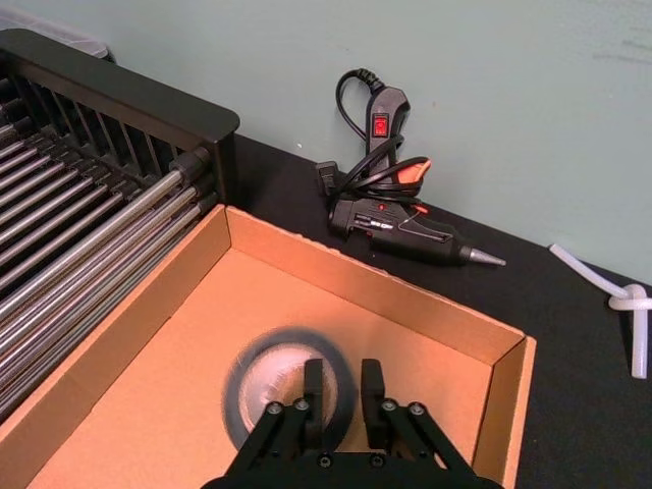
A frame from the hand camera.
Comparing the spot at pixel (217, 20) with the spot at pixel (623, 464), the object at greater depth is the spot at pixel (217, 20).
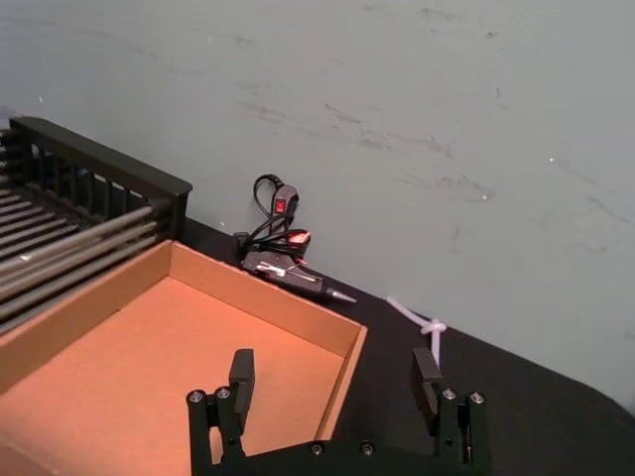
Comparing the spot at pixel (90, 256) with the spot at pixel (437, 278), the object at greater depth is the spot at pixel (437, 278).
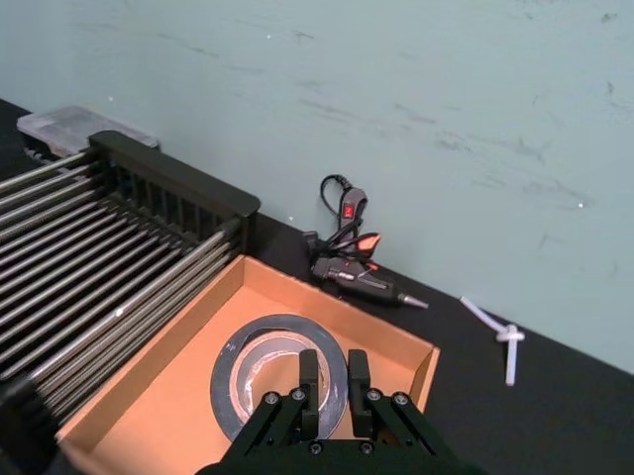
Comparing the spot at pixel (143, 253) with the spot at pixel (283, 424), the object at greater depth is the spot at pixel (143, 253).
